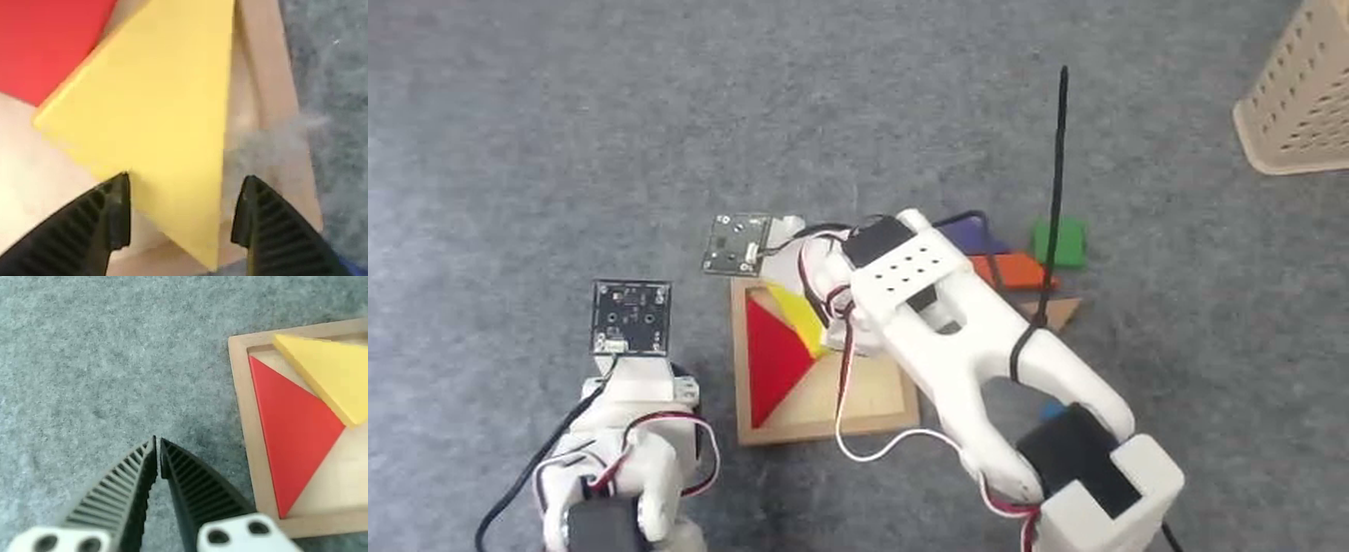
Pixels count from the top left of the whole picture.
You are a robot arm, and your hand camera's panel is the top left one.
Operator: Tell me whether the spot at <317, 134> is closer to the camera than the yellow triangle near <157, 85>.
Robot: nope
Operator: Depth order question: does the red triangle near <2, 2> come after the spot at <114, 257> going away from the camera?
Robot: nope
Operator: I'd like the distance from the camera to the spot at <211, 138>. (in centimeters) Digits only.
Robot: 12.2
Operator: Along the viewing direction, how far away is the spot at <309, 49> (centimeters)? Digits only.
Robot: 13.5
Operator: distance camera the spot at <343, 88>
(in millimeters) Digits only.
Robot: 141
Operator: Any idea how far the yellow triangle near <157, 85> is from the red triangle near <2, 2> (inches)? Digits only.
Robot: 1.6
